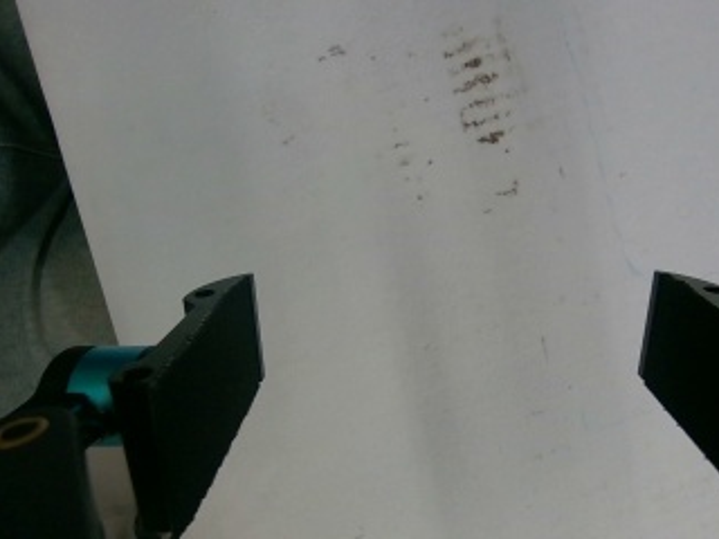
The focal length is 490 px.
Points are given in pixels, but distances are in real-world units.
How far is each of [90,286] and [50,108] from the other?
0.137 meters

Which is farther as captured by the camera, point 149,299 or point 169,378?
point 149,299

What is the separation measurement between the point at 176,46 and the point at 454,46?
16.0cm

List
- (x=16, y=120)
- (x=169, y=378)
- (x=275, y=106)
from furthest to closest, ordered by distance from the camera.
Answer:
(x=16, y=120) > (x=275, y=106) > (x=169, y=378)

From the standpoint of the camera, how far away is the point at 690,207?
0.287 m

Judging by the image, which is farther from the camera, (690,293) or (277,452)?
(277,452)

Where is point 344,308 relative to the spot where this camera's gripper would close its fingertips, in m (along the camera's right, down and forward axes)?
(-0.026, 0.017, 0.177)

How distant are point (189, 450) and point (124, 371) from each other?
16mm

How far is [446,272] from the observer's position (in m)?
0.287

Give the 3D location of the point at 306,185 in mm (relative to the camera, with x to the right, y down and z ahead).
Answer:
(-30, -49, 286)

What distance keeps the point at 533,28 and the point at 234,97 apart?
7.14 inches

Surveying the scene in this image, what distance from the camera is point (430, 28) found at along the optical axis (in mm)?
284

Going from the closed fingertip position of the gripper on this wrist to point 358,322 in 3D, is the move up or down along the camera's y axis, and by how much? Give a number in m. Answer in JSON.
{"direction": "down", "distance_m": 0.025}

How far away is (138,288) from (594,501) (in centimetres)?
30.1

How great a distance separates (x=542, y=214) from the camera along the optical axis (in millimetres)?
287

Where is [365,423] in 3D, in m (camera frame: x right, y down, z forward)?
(0.004, 0.091, 0.289)

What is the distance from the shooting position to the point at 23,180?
403 mm

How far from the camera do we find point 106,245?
287 millimetres

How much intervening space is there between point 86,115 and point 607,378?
34.2 cm

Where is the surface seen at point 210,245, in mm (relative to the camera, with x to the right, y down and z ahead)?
(-84, -14, 287)

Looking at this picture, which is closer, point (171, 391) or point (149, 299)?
point (171, 391)

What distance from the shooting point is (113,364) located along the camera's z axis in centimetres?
7.9

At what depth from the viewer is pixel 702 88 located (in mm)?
285

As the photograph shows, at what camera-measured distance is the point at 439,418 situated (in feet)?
0.949

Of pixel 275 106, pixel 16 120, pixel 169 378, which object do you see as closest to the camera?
pixel 169 378

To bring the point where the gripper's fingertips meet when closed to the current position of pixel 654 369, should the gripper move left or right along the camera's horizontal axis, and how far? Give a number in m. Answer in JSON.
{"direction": "right", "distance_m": 0.044}

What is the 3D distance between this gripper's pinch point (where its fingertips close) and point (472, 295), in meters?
0.184
